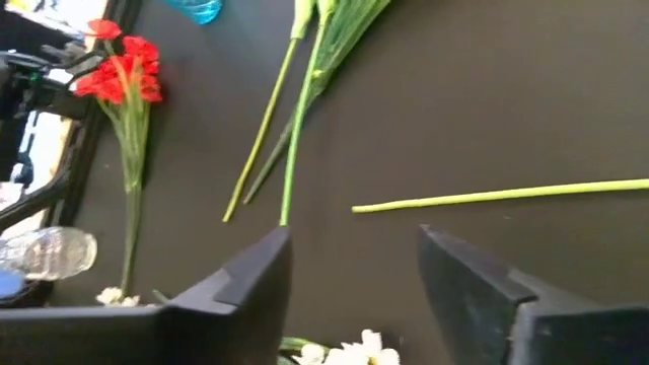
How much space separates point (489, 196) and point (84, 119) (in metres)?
0.602

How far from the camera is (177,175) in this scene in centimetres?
39.1

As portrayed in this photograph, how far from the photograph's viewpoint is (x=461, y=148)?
21.2 cm

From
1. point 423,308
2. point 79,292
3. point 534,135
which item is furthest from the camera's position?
point 79,292

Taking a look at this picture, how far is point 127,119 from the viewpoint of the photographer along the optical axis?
0.422m

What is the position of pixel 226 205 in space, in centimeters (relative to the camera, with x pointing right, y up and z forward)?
(-10.6, -2.2, 33.5)

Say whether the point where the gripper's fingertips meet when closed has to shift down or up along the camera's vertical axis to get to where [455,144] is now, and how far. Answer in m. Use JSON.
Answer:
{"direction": "up", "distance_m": 0.044}

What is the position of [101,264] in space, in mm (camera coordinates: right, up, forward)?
(-334, -117, 474)

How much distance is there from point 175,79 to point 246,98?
149 mm

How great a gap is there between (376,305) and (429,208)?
0.256ft

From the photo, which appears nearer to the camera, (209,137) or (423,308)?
(423,308)

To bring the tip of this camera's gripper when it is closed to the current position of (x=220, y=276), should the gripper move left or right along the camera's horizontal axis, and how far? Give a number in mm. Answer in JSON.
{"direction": "left", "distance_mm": 34}

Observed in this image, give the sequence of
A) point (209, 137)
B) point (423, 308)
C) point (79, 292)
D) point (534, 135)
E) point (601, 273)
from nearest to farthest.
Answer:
point (601, 273)
point (534, 135)
point (423, 308)
point (209, 137)
point (79, 292)

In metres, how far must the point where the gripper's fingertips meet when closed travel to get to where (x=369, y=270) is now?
0.137

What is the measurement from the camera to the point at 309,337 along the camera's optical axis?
0.851 ft

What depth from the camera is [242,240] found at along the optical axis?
12.41 inches

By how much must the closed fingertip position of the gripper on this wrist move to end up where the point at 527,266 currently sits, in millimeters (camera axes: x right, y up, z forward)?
(100, -28, 75)

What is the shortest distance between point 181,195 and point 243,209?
0.111 m

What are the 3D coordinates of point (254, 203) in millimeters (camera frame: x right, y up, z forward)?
(-73, -19, 313)

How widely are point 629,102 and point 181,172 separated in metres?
0.399

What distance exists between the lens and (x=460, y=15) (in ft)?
0.733

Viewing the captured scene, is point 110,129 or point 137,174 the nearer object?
point 137,174

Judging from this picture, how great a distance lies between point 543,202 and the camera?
18.4 centimetres

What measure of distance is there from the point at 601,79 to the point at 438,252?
0.164 m

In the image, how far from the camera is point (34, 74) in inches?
18.17

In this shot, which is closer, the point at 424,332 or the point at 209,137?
the point at 424,332

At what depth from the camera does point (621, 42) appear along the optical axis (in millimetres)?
173
